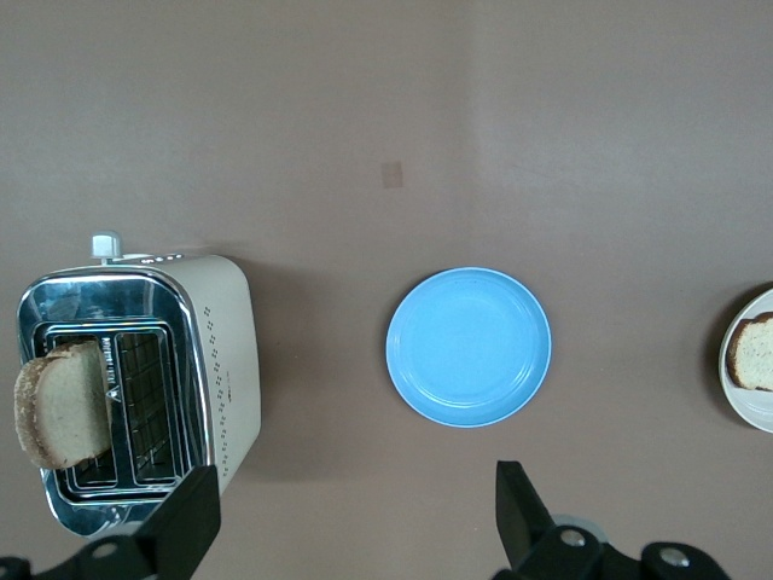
To spot the toaster near the beginning of an edge-to-edge sweep of the photo, should the sweep begin at the right or left edge?
Left.
Swiping the toaster away from the gripper: left or right, from the camera's view?
Left.
